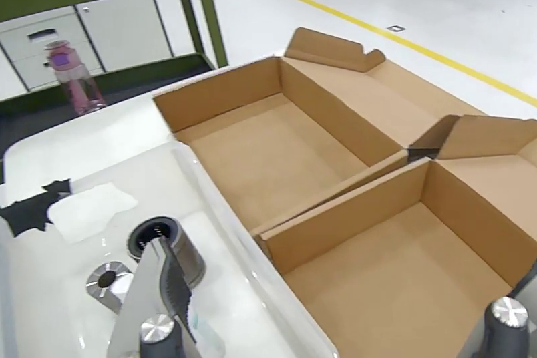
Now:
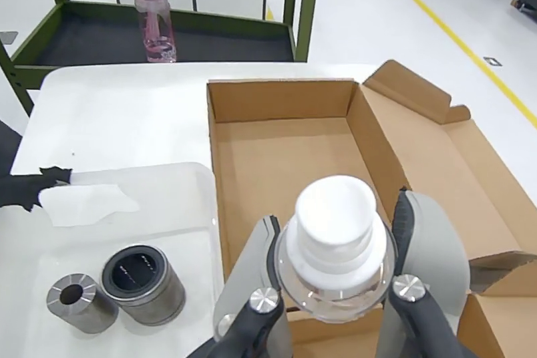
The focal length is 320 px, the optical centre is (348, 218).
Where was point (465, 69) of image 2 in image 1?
[375, 43]
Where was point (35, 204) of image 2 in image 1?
[47, 222]
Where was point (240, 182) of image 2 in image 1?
[213, 167]
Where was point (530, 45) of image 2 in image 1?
[424, 3]
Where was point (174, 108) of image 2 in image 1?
[130, 137]
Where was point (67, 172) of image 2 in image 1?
[66, 182]
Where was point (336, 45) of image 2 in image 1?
hidden
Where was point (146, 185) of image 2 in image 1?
[136, 176]
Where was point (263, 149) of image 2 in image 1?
[221, 138]
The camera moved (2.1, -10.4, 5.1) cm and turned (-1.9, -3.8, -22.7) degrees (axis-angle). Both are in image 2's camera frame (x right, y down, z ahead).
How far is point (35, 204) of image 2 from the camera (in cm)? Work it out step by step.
In image 1: (47, 222)
Lens distortion: too large to triangulate
Depth by eye: about 26.7 cm
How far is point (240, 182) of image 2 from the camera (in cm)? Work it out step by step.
In image 1: (213, 167)
Lens distortion: small
With the camera's turn undone = (213, 167) rotated by (1.9, 3.8, 22.7) degrees = (267, 114)
Parallax in y = 114 - 182 = -68 px
Pixels from centre = 114 - 218 = -104 px
Depth = (focal length * move down - pixels from centre * move ahead) / parallax = (320 * (-10.4) - (-104) * 5.1) / (-68) = (-3328 - (-530.4)) / (-68) = -2797.6 / (-68) = 41.1 cm
